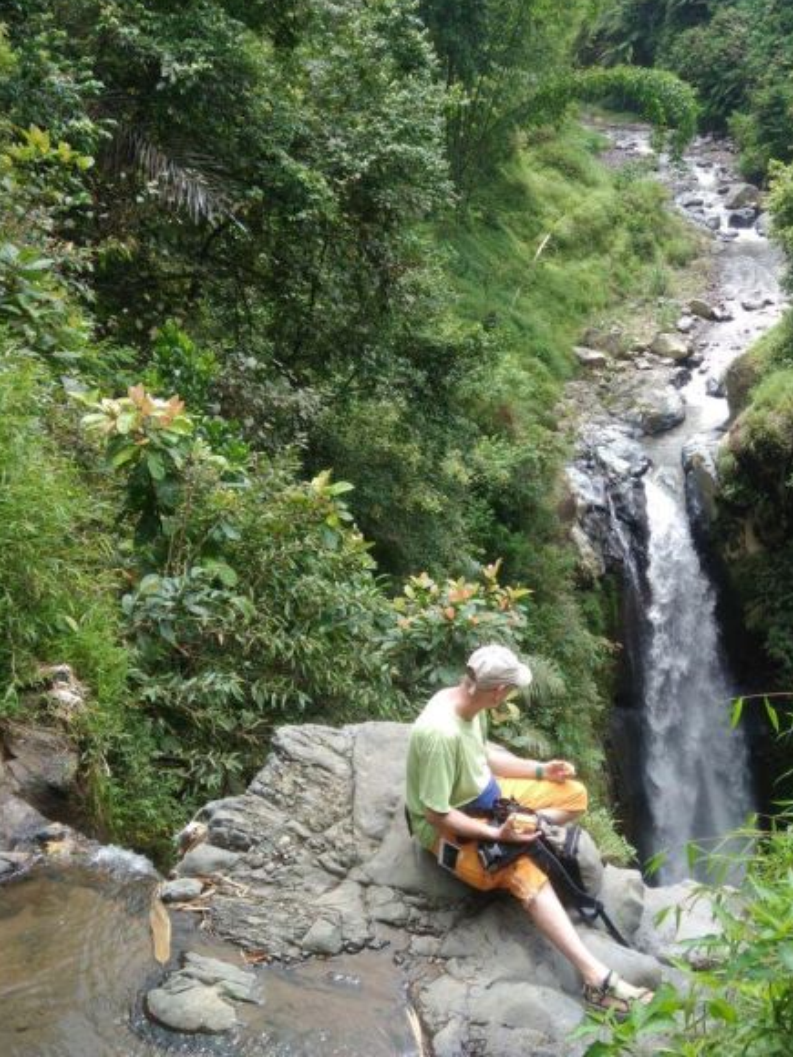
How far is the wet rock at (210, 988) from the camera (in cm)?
290.4
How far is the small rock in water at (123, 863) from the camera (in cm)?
349.8
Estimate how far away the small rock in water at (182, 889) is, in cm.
345.1
